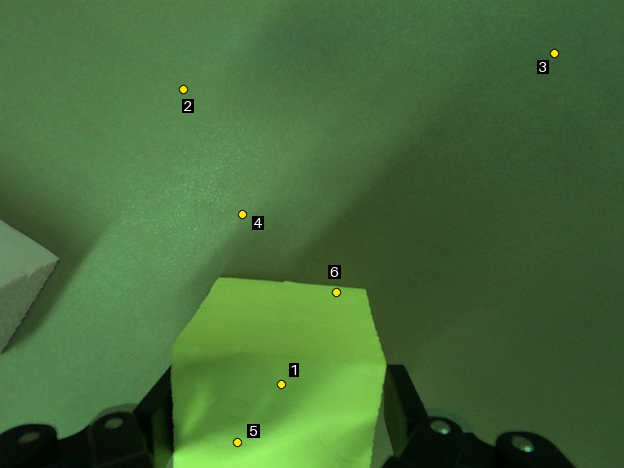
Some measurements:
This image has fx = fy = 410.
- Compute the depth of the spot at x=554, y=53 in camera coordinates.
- Maybe 0.151 m.
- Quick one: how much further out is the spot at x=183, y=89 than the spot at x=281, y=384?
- Around 0.039 m deeper.
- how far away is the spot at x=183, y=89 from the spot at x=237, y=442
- Approximately 0.126 m.
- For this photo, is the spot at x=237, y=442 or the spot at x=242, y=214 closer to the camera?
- The spot at x=237, y=442 is closer to the camera.
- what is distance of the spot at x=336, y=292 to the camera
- Roughly 0.168 m.
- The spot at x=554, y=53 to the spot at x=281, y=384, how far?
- About 0.154 m, straight-line.
